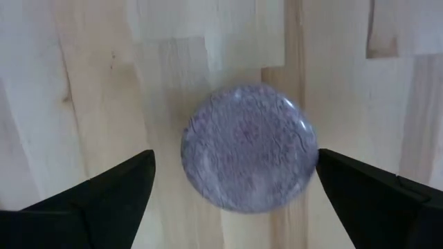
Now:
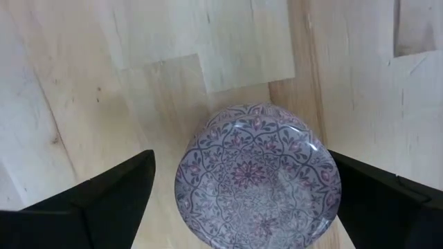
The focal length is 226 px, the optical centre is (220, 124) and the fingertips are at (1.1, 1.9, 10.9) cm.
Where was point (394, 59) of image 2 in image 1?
[365, 60]
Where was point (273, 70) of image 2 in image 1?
[267, 57]
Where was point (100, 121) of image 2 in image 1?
[110, 86]
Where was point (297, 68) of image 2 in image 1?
[287, 58]
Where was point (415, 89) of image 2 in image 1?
[381, 88]
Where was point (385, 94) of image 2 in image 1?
[356, 90]
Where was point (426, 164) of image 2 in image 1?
[386, 157]
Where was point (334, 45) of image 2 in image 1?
[319, 43]
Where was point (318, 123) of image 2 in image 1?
[301, 108]
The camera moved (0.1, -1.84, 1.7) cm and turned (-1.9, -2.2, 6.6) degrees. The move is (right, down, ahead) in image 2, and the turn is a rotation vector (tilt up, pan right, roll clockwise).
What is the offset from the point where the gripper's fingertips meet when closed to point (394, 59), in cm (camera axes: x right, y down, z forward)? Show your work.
Match in image 1: (365, 60)
Lens distortion: small
With the camera's turn undone = (365, 60) rotated by (1.9, 2.2, -6.6) degrees = (370, 33)
Disparity in y = 33 - 59 = -26 px
Pixels from centre = 33 - 124 = -91 px
Depth = (focal length * move down - pixels from centre * move ahead) / disparity = (226 * (-1.84) - (-91) * 1.7) / (-26) = (-415.84 - (-154.7)) / (-26) = -261.14 / (-26) = 10.0 cm
Right of the camera = (x - centre x) * depth / focal length = (394 - 220) * 10.0 / 226 = 7.7 cm
Down from the camera = (y - centre y) * depth / focal length = (59 - 124) * 10.0 / 226 = -2.9 cm
From the fingertips = (right, down, depth) - fingertips = (7.7, -2.9, 10.0) - (1.1, 1.9, 10.9) = (6.6, -4.8, -0.9) cm
Between the fingers? no
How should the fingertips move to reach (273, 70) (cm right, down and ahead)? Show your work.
Match in image 1: (267, 57)
Lens distortion: small
With the camera's turn undone = (267, 57) rotated by (1.9, 2.2, -6.6) degrees = (268, 43)
Disparity in y = 43 - 70 = -27 px
Pixels from centre = 43 - 124 = -81 px
Depth = (focal length * move down - pixels from centre * move ahead) / disparity = (226 * (-1.84) - (-81) * 1.7) / (-27) = (-415.84 - (-137.7)) / (-27) = -278.14 / (-27) = 10.3 cm
Right of the camera = (x - centre x) * depth / focal length = (273 - 220) * 10.3 / 226 = 2.4 cm
Down from the camera = (y - centre y) * depth / focal length = (70 - 124) * 10.3 / 226 = -2.5 cm
From the fingertips = (right, down, depth) - fingertips = (2.4, -2.5, 10.3) - (1.1, 1.9, 10.9) = (1.3, -4.4, -0.6) cm
Between the fingers? no
